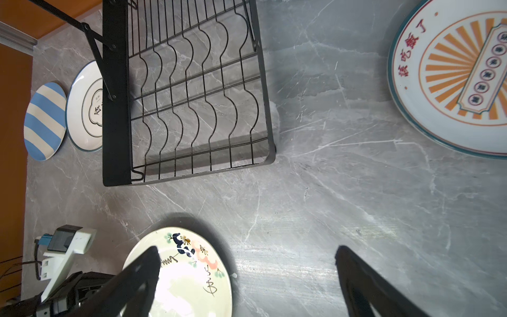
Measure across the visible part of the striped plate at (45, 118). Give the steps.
True span ≈ 20.4 cm
Edge pixels: (44, 160), (45, 83)
Apparent span = √((45 − 44)² + (160 − 83)²) = 77 px
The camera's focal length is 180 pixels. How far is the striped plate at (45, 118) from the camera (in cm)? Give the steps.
Distance = focal length × true span / apparent span = 180 × 20.4 / 77 = 47.7 cm
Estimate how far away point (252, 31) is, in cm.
30.6
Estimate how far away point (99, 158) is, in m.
0.418
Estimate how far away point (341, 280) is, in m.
0.093
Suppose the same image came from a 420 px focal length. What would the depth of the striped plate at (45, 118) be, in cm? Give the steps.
Distance = focal length × true span / apparent span = 420 × 20.4 / 77 = 111.3 cm
